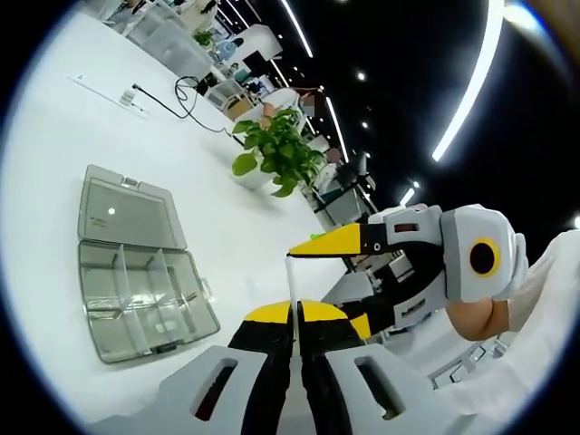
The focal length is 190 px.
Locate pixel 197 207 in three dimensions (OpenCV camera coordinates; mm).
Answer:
(-212, -21, 378)

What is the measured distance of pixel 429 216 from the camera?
0.426ft

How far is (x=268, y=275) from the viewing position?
477mm

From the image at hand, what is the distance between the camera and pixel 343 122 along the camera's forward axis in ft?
16.62

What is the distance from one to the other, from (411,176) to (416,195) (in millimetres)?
543

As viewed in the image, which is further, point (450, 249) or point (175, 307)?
point (175, 307)

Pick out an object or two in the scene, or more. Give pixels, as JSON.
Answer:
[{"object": "clear divider", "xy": [290, 276]}]

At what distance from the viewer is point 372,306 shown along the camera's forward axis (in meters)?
0.12

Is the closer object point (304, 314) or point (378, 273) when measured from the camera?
point (304, 314)

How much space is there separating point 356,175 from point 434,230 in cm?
210.2

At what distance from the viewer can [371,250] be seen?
12.2 centimetres

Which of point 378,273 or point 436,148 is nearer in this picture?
point 436,148

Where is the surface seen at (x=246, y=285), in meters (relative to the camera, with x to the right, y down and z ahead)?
(-0.102, 0.146, 0.374)

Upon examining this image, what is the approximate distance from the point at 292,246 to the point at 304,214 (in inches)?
25.15

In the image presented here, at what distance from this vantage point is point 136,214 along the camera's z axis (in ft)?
0.65

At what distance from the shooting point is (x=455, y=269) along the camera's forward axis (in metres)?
0.11

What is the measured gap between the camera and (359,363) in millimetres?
50

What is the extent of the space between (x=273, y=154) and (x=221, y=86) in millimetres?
2556
